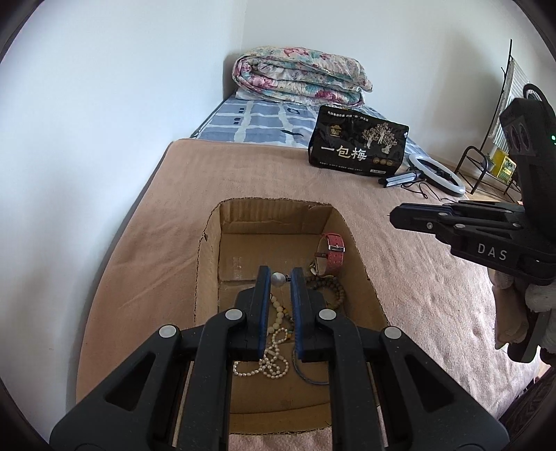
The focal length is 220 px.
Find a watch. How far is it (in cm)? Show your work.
Pixel: (330, 255)
Edges: (324, 276), (336, 233)
Span in the image = sqrt((336 - 324)^2 + (276 - 233)^2) = 45 px
Physical span ≈ 5.2 cm
Depth = focal length * physical span / span in the image = 220 * 5.2 / 45 = 25.4 cm
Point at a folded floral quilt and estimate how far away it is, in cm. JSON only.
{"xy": [299, 75], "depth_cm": 89.9}
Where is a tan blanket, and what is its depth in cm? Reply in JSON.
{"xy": [417, 278], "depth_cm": 28.9}
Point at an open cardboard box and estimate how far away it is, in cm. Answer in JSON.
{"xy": [209, 264], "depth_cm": 23.0}
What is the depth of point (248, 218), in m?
0.30
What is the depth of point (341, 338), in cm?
6.4
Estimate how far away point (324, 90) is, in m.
0.96
